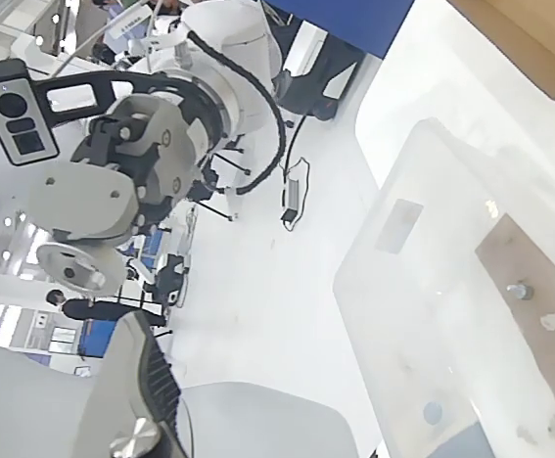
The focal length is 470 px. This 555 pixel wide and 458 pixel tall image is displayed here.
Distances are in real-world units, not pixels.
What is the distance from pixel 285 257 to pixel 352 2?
180.5 centimetres

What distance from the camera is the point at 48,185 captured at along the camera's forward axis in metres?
0.30

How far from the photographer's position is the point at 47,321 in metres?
5.15

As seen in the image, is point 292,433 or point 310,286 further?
point 310,286

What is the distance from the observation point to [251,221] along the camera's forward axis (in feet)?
12.20

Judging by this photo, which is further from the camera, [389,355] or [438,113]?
[438,113]

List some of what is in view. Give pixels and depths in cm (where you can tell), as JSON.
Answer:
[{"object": "clear plastic tray", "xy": [359, 260]}, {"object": "small bolt", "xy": [520, 293], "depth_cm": 35.5}]

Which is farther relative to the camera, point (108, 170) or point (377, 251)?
point (377, 251)

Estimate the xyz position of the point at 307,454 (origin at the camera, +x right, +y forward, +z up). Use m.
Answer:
(0.032, 0.462, -0.233)

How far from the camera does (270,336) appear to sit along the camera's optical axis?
111.20 inches

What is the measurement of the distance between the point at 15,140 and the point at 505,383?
1.363 feet

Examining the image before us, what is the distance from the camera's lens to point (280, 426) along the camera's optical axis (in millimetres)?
471

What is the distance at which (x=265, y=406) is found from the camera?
482 mm

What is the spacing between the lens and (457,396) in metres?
0.39

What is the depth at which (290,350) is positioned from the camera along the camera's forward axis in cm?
252.8

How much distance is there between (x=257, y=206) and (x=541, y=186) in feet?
10.78

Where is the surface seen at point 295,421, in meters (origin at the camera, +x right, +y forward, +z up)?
(0.020, 0.486, -0.206)

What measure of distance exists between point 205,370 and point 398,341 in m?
3.62
